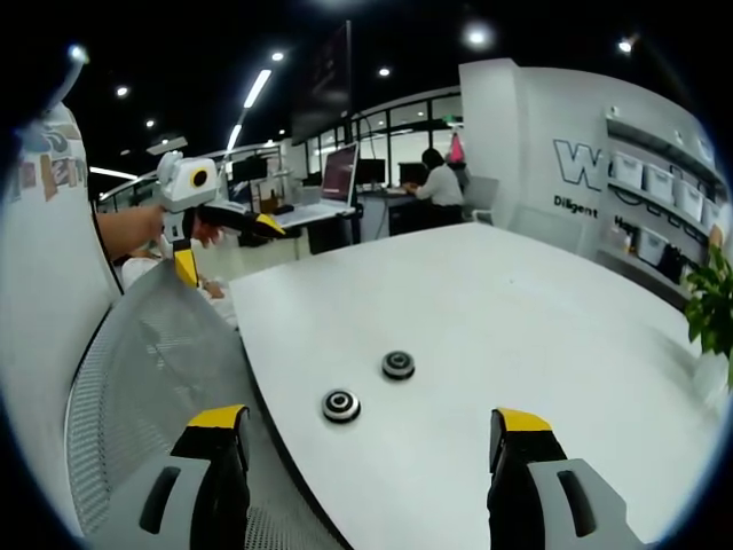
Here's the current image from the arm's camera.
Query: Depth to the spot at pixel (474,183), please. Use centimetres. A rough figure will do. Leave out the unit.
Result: 215
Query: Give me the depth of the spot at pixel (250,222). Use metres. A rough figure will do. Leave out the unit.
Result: 0.28
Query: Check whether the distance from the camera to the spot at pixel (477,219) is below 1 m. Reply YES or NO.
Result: NO
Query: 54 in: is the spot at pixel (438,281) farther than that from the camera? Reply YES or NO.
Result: NO
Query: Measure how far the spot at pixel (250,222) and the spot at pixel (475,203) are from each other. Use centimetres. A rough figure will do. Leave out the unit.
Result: 241
